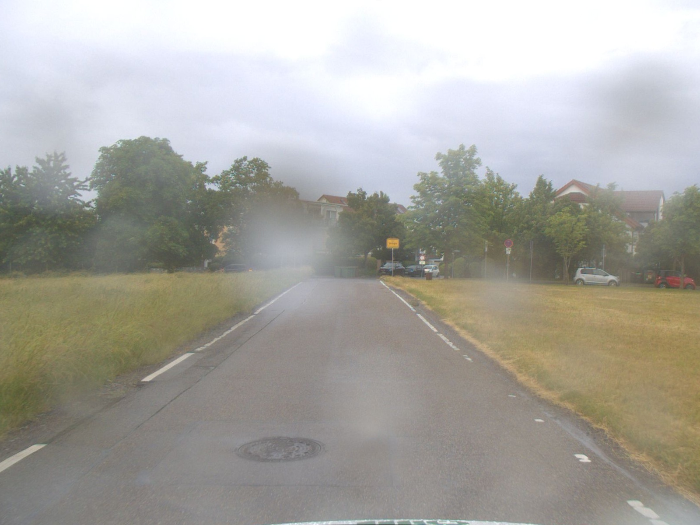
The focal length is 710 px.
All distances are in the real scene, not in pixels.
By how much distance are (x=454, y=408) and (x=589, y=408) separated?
1416mm

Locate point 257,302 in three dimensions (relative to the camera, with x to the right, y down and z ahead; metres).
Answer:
(-3.17, 1.29, 24.44)

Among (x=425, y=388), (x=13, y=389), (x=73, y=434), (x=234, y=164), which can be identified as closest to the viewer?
(x=73, y=434)

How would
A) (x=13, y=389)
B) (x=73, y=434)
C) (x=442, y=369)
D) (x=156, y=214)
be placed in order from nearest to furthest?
1. (x=73, y=434)
2. (x=13, y=389)
3. (x=442, y=369)
4. (x=156, y=214)

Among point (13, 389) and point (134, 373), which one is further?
point (134, 373)

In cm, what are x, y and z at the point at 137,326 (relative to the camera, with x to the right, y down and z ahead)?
(-326, 94, 1098)

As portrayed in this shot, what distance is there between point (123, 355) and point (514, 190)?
2500 inches

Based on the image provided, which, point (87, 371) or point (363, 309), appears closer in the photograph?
point (87, 371)

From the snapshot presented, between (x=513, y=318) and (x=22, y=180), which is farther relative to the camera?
(x=22, y=180)

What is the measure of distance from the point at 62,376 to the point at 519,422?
4.60 m

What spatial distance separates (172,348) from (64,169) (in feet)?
144

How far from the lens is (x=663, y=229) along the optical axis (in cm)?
4977

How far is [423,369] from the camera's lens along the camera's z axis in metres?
10.1

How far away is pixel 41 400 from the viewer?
7.63m

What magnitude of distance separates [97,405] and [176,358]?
3.65 metres

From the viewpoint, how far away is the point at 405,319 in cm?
1816

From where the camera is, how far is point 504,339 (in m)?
13.5

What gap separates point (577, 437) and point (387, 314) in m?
12.8

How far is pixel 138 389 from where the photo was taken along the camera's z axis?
912cm

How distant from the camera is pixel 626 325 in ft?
52.0

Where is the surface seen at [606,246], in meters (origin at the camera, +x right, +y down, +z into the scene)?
(22.08, -1.34, 60.06)

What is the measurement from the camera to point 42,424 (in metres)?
7.11

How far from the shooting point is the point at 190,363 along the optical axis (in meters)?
11.0
